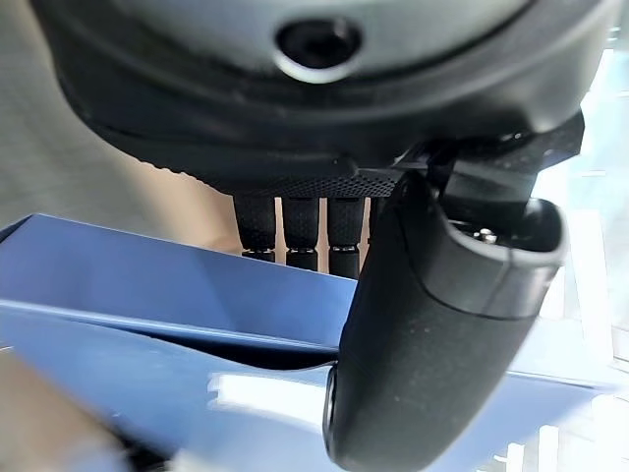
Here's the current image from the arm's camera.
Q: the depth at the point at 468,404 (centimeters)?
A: Around 6.8 centimeters.
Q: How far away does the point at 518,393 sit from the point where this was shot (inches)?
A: It's 5.0 inches away.
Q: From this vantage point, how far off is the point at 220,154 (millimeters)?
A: About 63 millimeters from the camera.
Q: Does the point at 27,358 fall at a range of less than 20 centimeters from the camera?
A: Yes
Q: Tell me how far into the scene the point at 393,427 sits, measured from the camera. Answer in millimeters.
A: Approximately 75 millimeters.
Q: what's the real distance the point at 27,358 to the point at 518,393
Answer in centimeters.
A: roughly 19.6 centimeters
